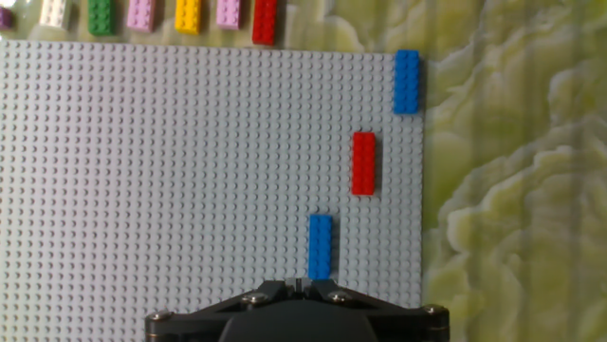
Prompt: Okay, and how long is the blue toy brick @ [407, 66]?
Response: Maybe 47 millimetres.

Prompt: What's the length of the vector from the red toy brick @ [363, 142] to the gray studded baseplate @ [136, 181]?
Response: Around 175 millimetres.

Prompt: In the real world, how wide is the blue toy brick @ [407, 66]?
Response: Something like 18 millimetres.

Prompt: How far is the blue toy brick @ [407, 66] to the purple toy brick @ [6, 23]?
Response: Somewhere around 305 millimetres.

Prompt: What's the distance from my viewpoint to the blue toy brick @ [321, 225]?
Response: Estimated at 322 millimetres.

